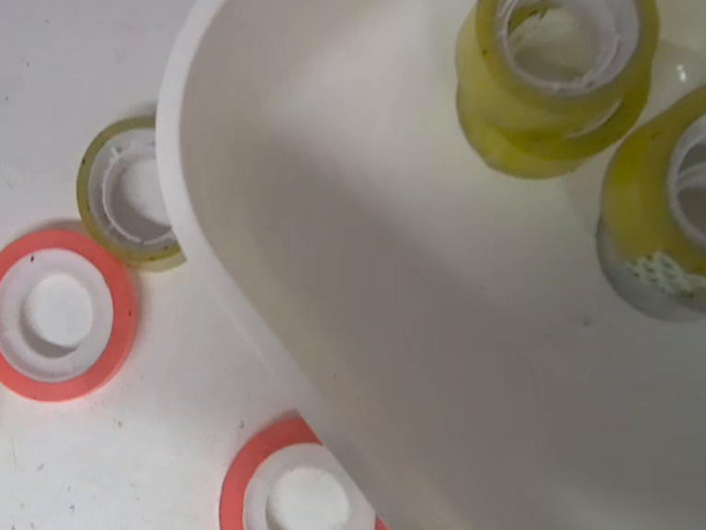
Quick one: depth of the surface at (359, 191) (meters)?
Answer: 0.207 m
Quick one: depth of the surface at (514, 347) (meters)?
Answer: 0.207 m
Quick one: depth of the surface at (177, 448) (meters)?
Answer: 0.187 m
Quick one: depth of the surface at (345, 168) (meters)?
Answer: 0.207 m
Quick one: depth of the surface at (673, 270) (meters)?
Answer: 0.182 m
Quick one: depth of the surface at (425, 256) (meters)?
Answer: 0.207 m
